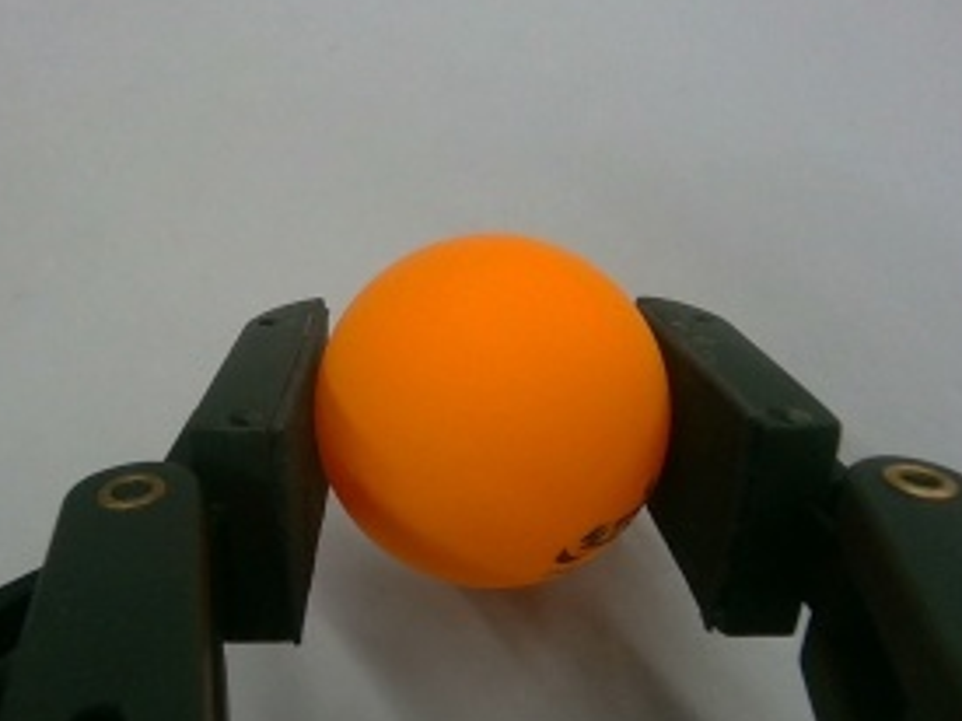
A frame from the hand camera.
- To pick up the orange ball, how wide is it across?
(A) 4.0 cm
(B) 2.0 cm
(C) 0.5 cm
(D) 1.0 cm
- A
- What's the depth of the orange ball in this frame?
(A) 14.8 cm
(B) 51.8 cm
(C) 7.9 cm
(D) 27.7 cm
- C
